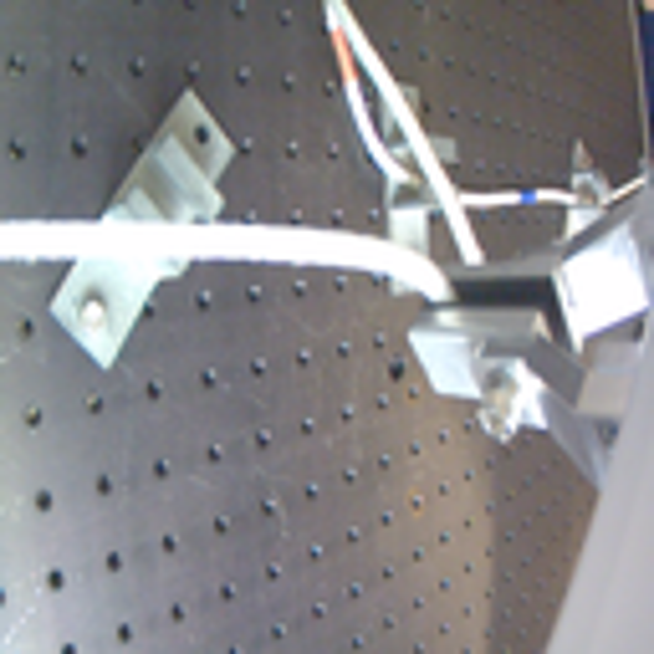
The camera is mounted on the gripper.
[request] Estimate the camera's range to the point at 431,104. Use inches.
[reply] 12.1
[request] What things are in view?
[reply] White cables, metal brackets, a perforated board
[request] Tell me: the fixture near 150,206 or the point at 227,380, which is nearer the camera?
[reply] fixture near 150,206
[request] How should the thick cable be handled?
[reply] Grip it gently and avoid sharp bends
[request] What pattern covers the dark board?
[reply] It has a regular grid of small round holes.
